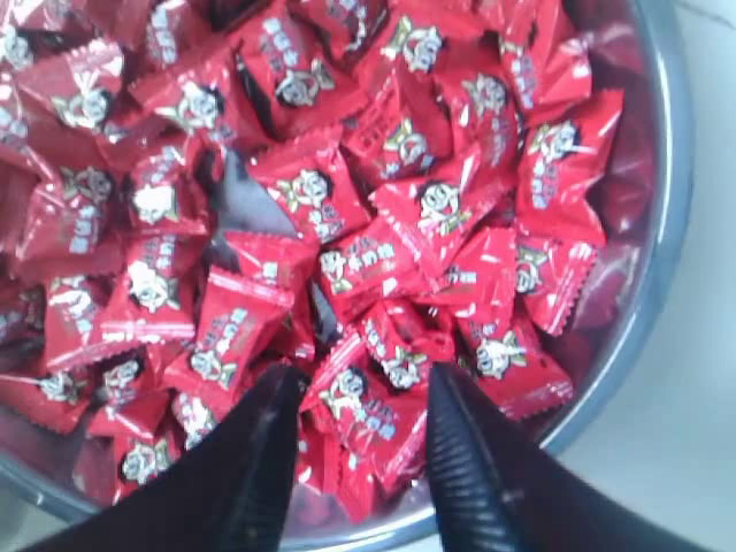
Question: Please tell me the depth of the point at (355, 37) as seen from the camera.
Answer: Somewhere near 6.3 inches.

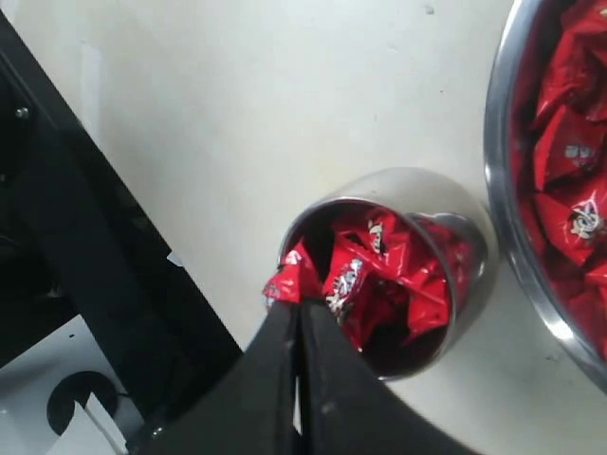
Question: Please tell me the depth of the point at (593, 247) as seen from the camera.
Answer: Somewhere near 6.9 inches.

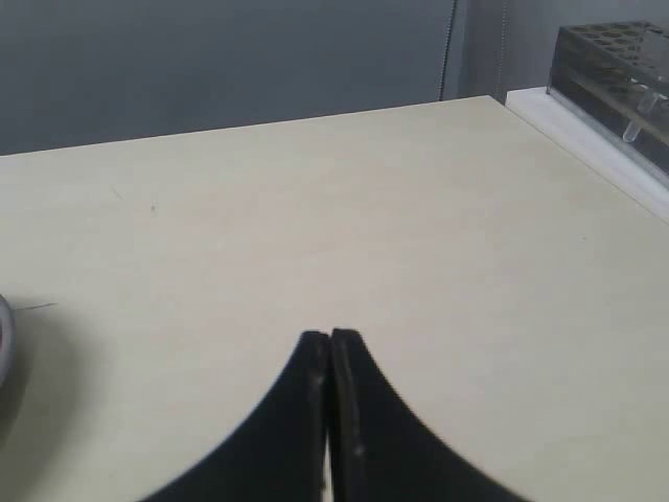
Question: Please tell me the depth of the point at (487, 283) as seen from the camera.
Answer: Somewhere near 15.7 inches.

